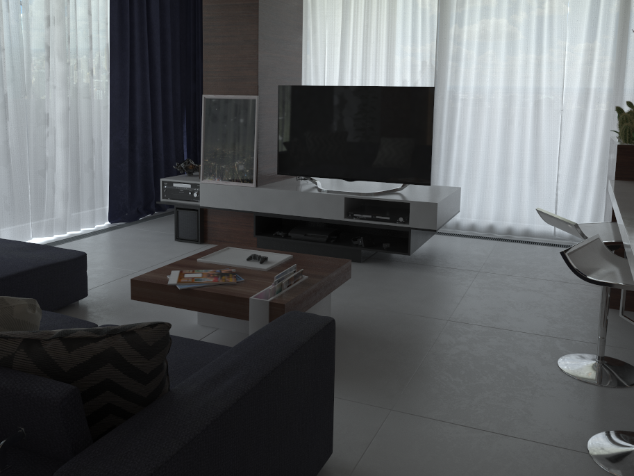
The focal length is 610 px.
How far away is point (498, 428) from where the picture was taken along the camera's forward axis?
2.33m

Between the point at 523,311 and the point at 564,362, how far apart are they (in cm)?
71

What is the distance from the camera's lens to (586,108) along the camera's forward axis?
16.5 ft

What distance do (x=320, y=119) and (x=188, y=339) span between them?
2.67 metres

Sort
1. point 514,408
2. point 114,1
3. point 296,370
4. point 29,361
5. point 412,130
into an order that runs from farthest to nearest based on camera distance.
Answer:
point 114,1 → point 412,130 → point 514,408 → point 296,370 → point 29,361

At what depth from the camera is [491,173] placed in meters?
5.48

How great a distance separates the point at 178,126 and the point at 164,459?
5.61m

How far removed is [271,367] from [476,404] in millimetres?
1210

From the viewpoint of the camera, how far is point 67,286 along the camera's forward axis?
3.41 metres

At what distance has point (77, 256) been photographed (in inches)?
137

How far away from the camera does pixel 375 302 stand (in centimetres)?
369

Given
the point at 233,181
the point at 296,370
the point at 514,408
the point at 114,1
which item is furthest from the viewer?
the point at 114,1

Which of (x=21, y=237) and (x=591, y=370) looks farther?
(x=21, y=237)

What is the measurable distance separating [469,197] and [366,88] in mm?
1706

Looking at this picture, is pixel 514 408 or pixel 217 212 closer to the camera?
pixel 514 408

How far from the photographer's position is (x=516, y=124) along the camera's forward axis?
5331 mm

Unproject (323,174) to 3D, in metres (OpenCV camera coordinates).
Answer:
(0.05, -0.49, 4.68)

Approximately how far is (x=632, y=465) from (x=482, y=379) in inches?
28.3

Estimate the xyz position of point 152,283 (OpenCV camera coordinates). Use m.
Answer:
(-0.75, 0.21, 2.84)

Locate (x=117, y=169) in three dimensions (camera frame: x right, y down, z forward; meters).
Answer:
(-1.86, -0.64, 5.70)

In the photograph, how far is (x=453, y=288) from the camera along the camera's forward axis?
3994 millimetres

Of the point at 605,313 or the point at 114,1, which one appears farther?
the point at 114,1

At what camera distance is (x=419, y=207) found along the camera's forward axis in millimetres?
4221
